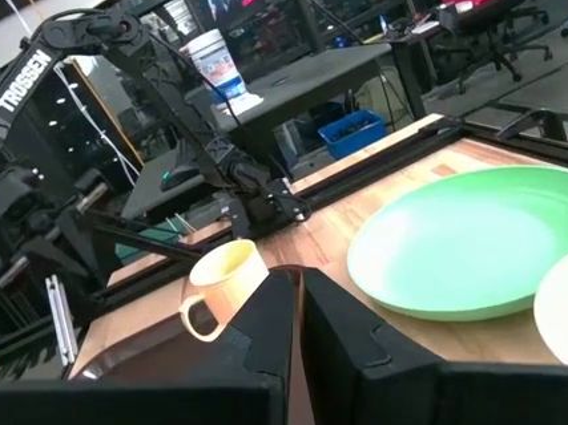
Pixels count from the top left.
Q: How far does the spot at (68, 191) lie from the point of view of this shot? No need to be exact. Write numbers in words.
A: Fifty-one centimetres.
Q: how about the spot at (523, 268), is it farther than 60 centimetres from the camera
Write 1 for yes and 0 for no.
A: 0
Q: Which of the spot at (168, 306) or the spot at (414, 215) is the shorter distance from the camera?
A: The spot at (414, 215).
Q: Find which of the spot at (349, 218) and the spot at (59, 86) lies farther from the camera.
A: The spot at (59, 86).
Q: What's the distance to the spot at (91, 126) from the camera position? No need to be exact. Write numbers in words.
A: Three hundred thirty-one centimetres.
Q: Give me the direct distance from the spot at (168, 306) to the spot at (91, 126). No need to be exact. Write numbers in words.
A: Three hundred eight centimetres.
